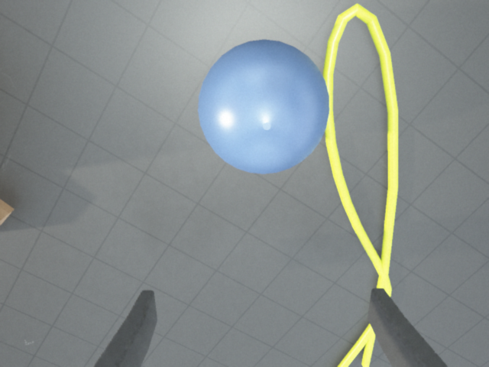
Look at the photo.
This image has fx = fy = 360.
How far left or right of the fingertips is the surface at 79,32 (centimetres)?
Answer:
6.7 centimetres to the left.
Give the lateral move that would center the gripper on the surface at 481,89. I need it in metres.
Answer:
0.083 metres to the right, more or less.
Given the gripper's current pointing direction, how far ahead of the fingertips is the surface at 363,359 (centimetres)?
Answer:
About 2.5 centimetres, forward only.
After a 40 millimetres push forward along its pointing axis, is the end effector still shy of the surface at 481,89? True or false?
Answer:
false
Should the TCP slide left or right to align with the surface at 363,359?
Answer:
Pretty sure it's right.
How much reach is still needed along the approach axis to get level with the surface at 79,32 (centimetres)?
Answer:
Around 2.2 centimetres forward.
